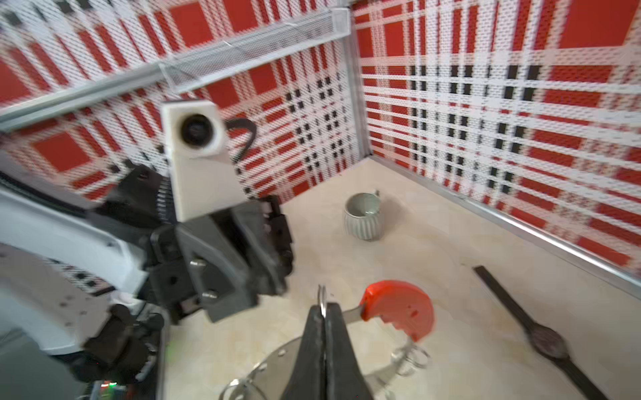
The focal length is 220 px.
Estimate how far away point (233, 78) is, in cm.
59.1
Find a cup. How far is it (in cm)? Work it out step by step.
Pixel: (357, 206)
Edges: (361, 193), (363, 239)
Size in pixels = √((363 − 361)² + (239 − 193)²) = 46 px
Real size ≈ 10.7 cm
Depth = focal length × real size ÷ size in pixels = 220 × 10.7 ÷ 46 = 51.2 cm
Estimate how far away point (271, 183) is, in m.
0.766
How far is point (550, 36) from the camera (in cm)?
33.7
